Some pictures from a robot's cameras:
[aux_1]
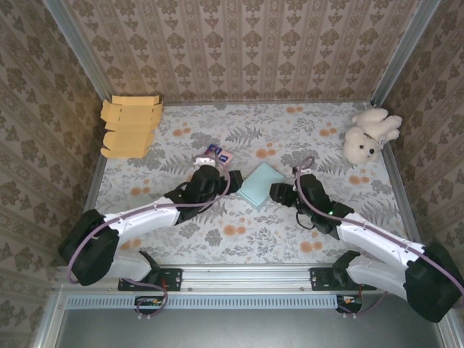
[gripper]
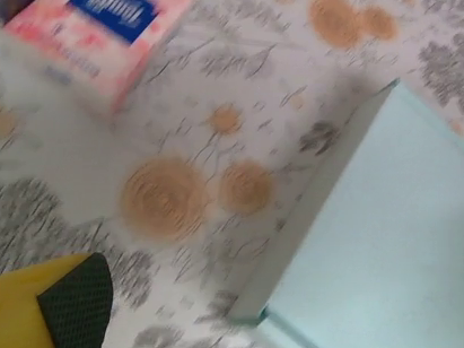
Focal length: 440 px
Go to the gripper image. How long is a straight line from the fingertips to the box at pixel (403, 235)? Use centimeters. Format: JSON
{"estimate_cm": 13.2}

